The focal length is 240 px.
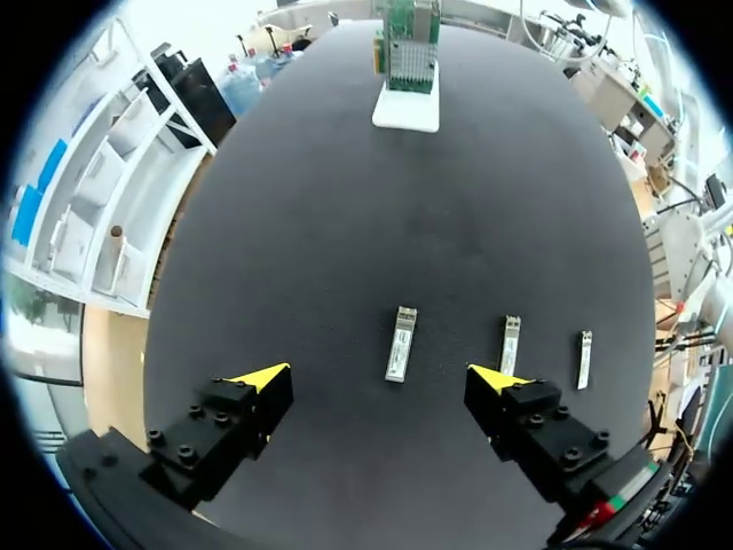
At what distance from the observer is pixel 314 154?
0.239 m

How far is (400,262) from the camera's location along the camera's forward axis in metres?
0.199

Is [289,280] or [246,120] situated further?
[246,120]

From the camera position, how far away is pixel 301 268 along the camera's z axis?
0.202 metres

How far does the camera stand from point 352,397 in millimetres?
171

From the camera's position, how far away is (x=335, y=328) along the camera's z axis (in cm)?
18.6

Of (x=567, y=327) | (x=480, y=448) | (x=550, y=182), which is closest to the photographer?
(x=480, y=448)

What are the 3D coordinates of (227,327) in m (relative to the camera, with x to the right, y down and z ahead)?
(-0.140, 0.044, 0.189)

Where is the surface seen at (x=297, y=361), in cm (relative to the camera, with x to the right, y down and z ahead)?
(-6.5, 6.6, 18.0)

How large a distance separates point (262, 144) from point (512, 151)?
1.038ft

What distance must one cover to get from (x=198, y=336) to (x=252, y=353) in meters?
0.071

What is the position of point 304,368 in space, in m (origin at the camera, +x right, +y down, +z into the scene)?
(-0.059, 0.071, 0.178)

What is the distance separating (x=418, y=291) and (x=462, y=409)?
0.104 meters

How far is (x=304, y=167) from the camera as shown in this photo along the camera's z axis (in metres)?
0.234

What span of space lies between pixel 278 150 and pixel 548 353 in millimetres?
361

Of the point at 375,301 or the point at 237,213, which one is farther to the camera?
the point at 237,213

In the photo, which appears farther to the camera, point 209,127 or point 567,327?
point 209,127

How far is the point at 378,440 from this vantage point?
0.160 metres

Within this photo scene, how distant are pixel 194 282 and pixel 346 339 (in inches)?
7.02

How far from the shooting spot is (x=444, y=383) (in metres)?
0.171

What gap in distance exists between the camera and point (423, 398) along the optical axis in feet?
0.552

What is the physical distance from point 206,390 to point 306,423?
13.0 centimetres

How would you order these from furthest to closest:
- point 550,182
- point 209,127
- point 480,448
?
1. point 209,127
2. point 550,182
3. point 480,448
